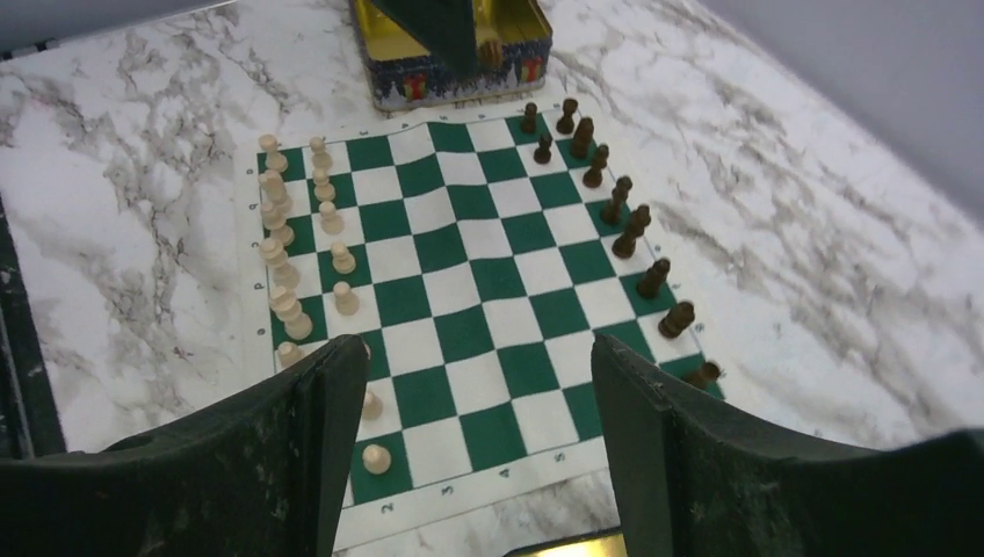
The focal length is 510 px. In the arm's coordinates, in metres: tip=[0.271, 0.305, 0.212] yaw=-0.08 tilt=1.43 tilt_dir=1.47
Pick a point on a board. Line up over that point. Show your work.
Board: pixel (490, 281)
Spot straight below the gripper: (455, 475)
Gap right in the image ≈ 0.021 m
Gap up in the image ≈ 0.139 m
Image right, in the arm's axes = (cos(yaw), sin(yaw)) = (cos(-0.08), sin(-0.08)) = (0.997, -0.080)
Image up, in the arm's axes = (-sin(yaw), cos(yaw)) = (0.080, 0.997)
Move = gap right × image right + gap up × image up = 0.021 × (0.997, -0.080) + 0.139 × (0.080, 0.997) = (0.032, 0.137) m
Goal = tip + move = (0.271, 0.305) + (0.032, 0.137) = (0.303, 0.442) m
Length of the move = √(0.032² + 0.137²) = 0.141 m
Lined up before the move (within 0.02 m)? 0.141 ≥ 0.02, so no
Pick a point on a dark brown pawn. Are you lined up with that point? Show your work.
Dark brown pawn: pixel (678, 319)
Spot straight below the gripper: (455, 475)
Gap right in the image ≈ 0.151 m
Gap up in the image ≈ 0.099 m
Image right, in the arm's axes = (cos(yaw), sin(yaw)) = (cos(-0.08), sin(-0.08)) = (0.997, -0.080)
Image up, in the arm's axes = (-sin(yaw), cos(yaw)) = (0.080, 0.997)
Move = gap right × image right + gap up × image up = 0.151 × (0.997, -0.080) + 0.099 × (0.080, 0.997) = (0.158, 0.087) m
Goal = tip + move = (0.271, 0.305) + (0.158, 0.087) = (0.429, 0.392) m
Length of the move = √(0.158² + 0.087²) = 0.180 m
Lined up (within 0.02 m)? 0.180 ≥ 0.02, so no
